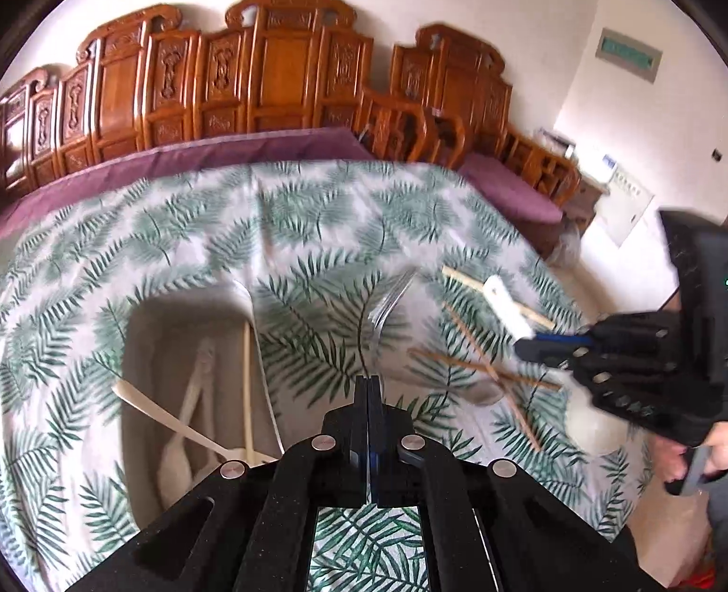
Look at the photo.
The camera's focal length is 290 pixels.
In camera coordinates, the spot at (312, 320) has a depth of 29.7 centimetres.
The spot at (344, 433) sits 8.3 centimetres from the camera.
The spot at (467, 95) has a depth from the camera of 110.7 centimetres.
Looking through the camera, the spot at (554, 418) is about 26.4 centimetres away.
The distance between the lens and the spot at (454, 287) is 37.5 centimetres.
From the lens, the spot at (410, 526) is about 17.6 centimetres away.
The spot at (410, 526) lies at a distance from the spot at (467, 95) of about 156.1 centimetres.
